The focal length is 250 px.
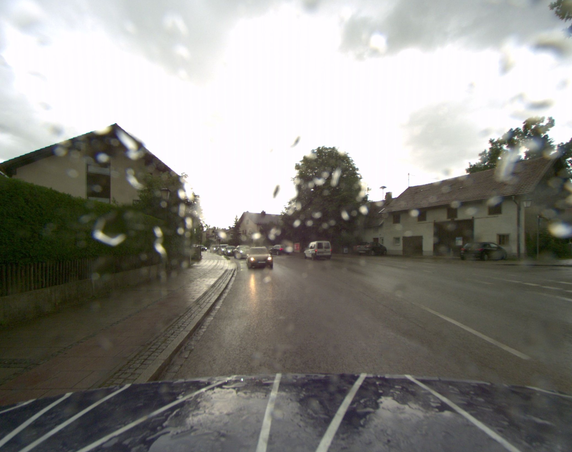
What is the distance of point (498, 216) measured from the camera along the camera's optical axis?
22347 millimetres

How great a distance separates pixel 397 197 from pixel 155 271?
31.4m

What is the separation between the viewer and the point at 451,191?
27.5m

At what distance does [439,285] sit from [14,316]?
1186 cm

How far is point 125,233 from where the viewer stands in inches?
327

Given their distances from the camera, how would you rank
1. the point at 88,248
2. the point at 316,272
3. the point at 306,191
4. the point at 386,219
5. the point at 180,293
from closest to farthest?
1. the point at 88,248
2. the point at 180,293
3. the point at 316,272
4. the point at 386,219
5. the point at 306,191

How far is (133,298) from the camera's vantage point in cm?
712

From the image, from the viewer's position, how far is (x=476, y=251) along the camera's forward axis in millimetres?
19279

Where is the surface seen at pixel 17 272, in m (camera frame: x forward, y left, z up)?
(4.47, 5.01, -0.88)

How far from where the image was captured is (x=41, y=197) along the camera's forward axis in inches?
206

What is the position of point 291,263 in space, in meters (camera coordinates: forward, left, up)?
(20.68, -0.42, -3.19)

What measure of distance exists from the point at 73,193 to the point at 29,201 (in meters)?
21.3

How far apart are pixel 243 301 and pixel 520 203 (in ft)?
68.7

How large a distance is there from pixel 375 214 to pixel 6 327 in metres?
36.3

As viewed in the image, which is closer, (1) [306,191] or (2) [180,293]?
(2) [180,293]

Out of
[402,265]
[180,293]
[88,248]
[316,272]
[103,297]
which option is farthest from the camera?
[402,265]

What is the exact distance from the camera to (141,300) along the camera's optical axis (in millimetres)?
6838

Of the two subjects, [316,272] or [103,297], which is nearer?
[103,297]

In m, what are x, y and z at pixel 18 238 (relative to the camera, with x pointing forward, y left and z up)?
(4.50, 4.94, -0.23)

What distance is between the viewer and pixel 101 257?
276 inches

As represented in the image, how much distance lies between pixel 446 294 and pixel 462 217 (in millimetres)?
20929

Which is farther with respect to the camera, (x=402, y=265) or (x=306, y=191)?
(x=306, y=191)

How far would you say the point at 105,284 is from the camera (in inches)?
278
